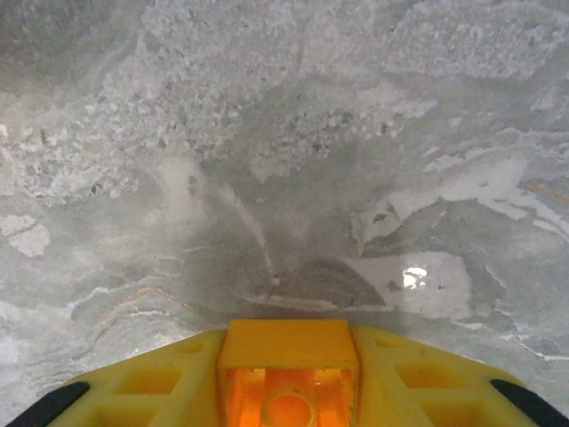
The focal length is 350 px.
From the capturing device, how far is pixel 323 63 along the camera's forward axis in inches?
3.26

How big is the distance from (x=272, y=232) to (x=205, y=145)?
0.093 ft

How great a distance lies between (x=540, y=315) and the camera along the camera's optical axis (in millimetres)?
97

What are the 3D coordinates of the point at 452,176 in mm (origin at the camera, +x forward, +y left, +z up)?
(88, -43, 10)

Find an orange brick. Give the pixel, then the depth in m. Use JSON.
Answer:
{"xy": [289, 378], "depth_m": 0.081}

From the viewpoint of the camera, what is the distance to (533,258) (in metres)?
0.093

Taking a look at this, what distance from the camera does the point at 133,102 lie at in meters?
0.086

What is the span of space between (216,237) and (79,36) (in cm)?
5.9

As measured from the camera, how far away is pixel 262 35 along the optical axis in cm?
8.2

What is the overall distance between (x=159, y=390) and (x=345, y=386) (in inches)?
1.66

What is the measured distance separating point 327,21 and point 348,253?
2.27 inches

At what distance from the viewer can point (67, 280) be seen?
0.098 metres

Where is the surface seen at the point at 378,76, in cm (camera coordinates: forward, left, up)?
(8.3, -2.2, 3.3)

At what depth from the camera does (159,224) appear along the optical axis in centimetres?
9.4

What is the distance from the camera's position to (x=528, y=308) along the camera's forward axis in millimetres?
96
